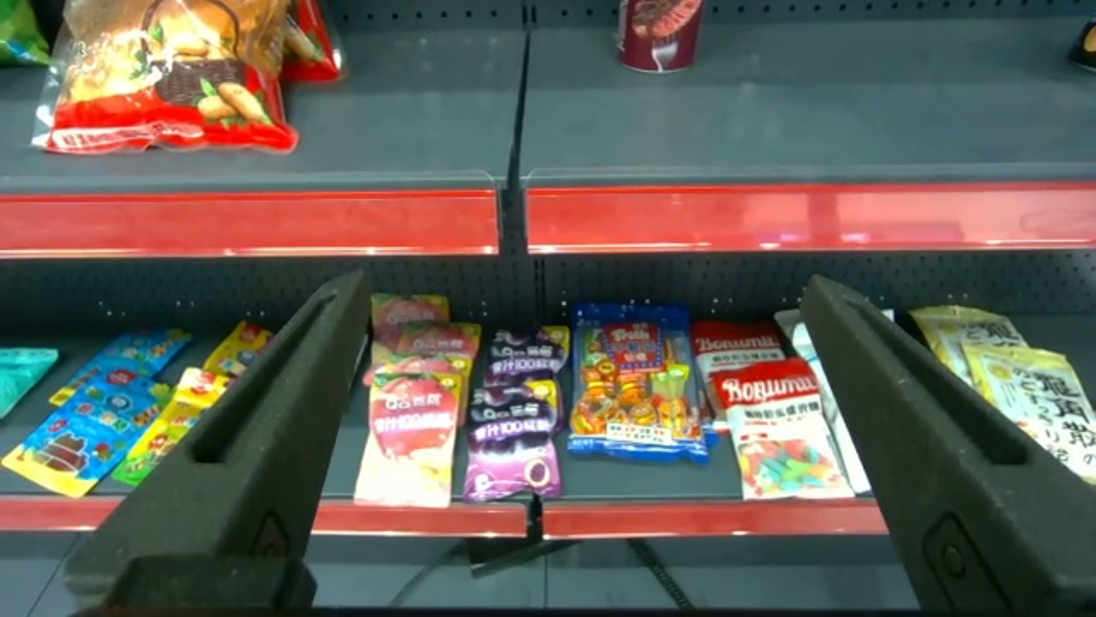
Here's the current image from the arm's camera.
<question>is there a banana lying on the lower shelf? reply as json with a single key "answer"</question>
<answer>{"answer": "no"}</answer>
<question>In the real world, how wide is the sweet packets at 634,377? Measure in m.</question>
<answer>0.157</answer>
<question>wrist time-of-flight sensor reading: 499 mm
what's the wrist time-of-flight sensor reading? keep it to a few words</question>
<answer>499 mm</answer>
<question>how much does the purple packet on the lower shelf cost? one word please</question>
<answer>unknown</answer>
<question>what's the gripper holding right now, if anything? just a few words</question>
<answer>nothing, it's empty</answer>
<question>For this image, determine the depth of the sweet packets at 634,377. Measure in m.</question>
<answer>0.707</answer>
